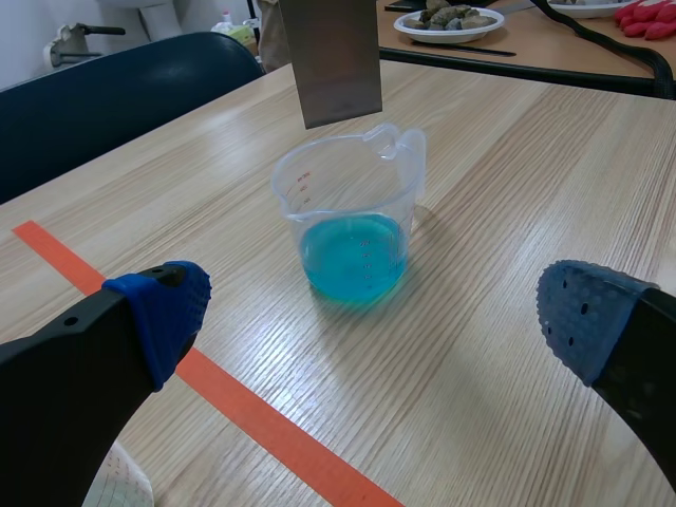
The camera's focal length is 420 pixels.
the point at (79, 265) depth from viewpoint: 354 millimetres.
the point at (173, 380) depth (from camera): 259 millimetres.
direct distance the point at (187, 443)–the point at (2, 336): 186 millimetres.
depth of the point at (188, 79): 603 millimetres.
